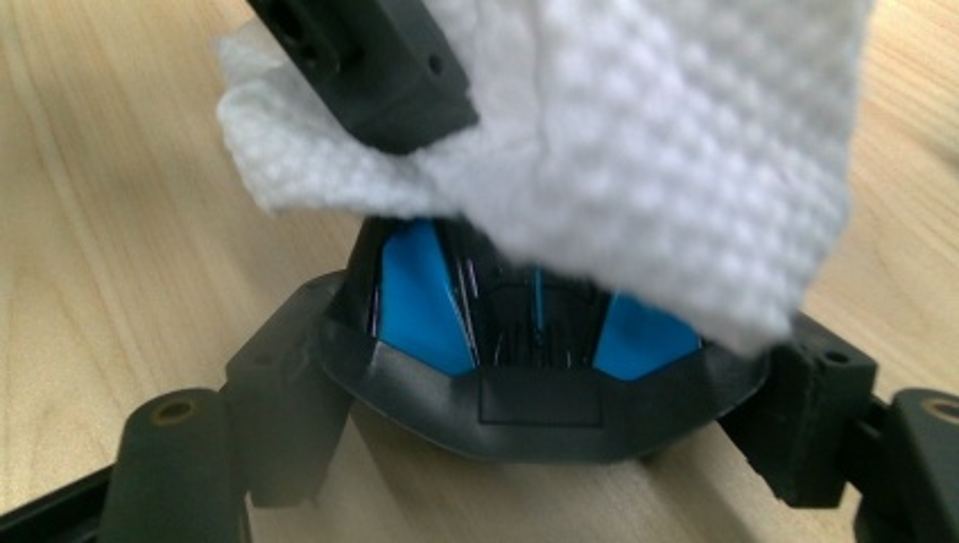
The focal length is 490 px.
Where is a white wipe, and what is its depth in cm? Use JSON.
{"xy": [643, 170], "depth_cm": 5.5}
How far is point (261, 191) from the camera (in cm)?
8.2
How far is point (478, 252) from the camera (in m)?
0.07
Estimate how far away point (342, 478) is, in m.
0.10
